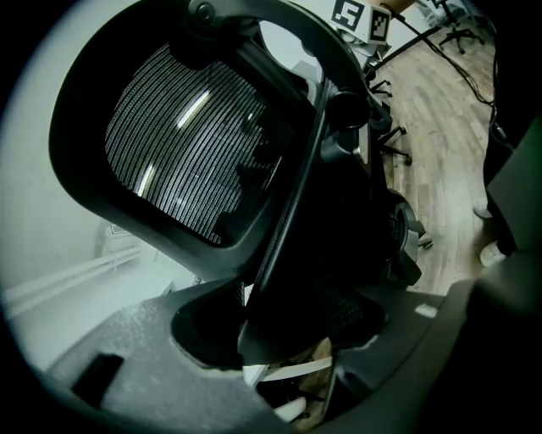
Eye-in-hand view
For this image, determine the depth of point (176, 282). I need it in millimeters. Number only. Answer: 2528
